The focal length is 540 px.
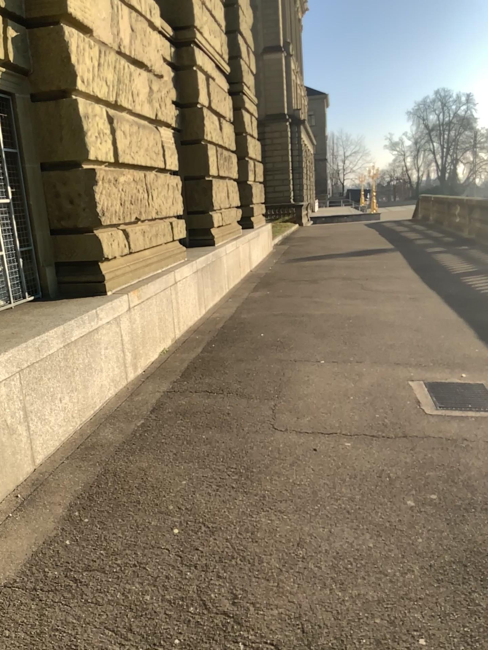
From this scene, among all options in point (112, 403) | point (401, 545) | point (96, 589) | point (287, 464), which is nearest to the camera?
point (96, 589)

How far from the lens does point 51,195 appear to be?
4230mm

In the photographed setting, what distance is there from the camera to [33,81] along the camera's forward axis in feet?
13.1

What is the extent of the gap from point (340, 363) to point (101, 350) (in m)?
1.99

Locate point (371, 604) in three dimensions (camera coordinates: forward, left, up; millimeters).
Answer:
(1963, -469, -1050)

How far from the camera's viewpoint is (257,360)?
469 cm

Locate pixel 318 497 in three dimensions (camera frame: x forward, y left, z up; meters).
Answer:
(2.65, -0.37, -0.89)

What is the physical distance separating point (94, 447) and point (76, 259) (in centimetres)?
177

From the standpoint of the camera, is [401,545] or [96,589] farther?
[401,545]

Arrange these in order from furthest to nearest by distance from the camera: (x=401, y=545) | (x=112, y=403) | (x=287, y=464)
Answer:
(x=112, y=403) > (x=287, y=464) > (x=401, y=545)

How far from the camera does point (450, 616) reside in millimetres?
1895

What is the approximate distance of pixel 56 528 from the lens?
2.47 m

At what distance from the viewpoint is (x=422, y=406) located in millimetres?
3646

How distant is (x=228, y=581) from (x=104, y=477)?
107 centimetres

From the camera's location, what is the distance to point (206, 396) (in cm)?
398

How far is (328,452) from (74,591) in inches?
61.6

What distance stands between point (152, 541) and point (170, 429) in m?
1.14

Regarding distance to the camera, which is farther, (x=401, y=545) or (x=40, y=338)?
(x=40, y=338)

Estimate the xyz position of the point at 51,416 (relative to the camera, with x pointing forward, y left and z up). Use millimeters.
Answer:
(3156, 1130, -581)

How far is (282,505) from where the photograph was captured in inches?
102

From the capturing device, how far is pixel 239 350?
4.97 metres

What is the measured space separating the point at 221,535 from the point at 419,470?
3.85 feet

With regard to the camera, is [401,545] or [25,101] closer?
[401,545]
